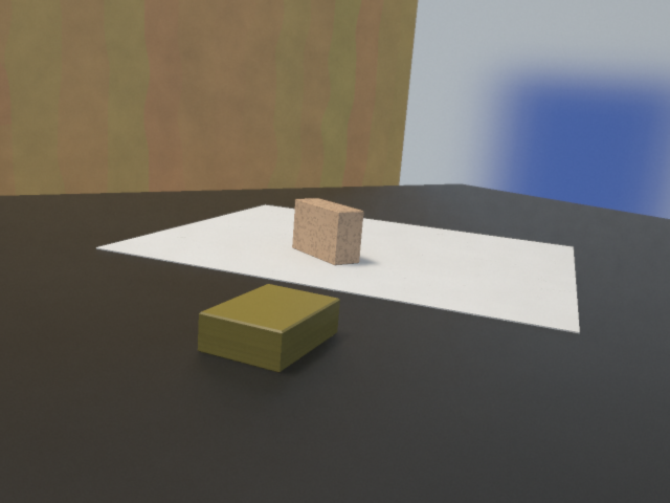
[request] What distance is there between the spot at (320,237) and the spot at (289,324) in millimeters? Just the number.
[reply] 208
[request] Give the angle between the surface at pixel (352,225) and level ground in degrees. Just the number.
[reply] 90
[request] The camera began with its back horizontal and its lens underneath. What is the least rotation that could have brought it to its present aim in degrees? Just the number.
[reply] 78
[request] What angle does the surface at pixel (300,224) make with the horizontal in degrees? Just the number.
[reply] 90
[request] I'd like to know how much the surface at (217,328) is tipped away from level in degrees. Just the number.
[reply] 90
